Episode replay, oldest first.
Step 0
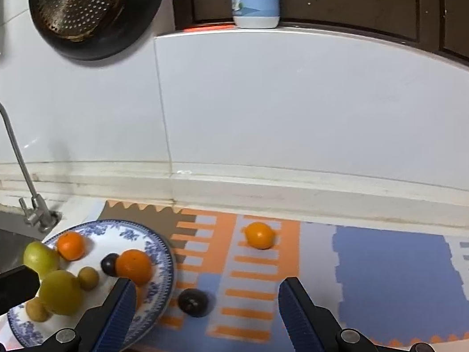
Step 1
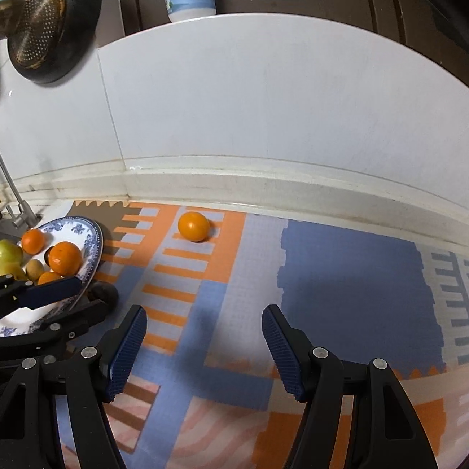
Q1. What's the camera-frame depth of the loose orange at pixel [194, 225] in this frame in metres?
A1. 0.228 m

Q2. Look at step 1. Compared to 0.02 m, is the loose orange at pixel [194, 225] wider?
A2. yes

